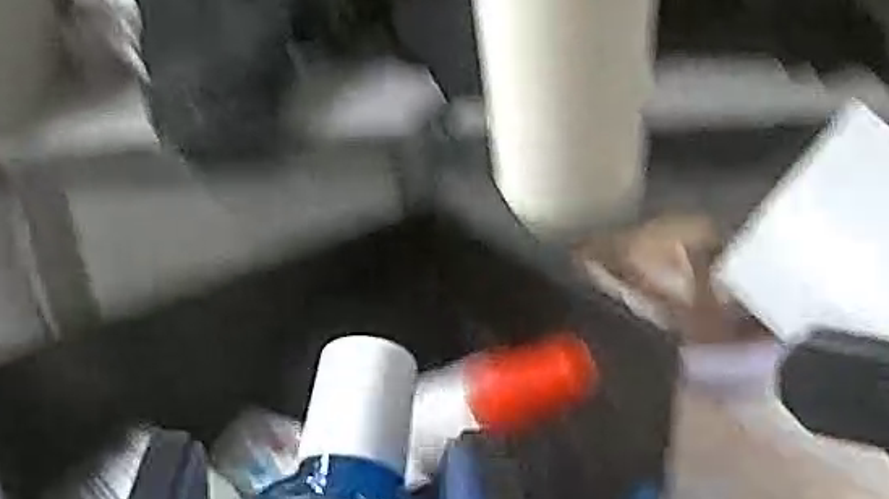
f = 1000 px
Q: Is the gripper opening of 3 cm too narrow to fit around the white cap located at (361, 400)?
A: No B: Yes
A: A
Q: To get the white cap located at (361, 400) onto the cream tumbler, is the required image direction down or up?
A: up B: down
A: A
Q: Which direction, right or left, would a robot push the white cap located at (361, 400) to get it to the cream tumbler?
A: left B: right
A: B
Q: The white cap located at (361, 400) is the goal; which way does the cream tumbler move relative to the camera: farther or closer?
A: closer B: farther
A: A
